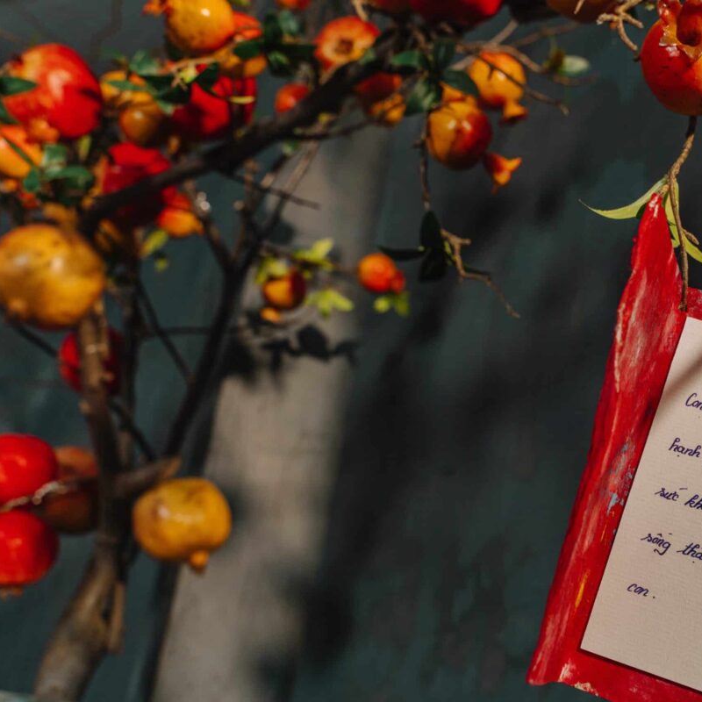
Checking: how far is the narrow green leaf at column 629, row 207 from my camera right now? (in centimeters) 45.7 centimeters or so.
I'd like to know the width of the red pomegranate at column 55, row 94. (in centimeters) Best guess: 5.2 centimeters.
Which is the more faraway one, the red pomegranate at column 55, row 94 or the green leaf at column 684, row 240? My answer is the red pomegranate.
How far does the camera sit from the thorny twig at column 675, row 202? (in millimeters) Its depth is about 436 millimeters.
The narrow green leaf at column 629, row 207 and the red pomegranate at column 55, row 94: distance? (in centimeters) Looks like 38.2 centimeters.
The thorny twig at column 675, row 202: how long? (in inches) About 3.0 inches, I think.
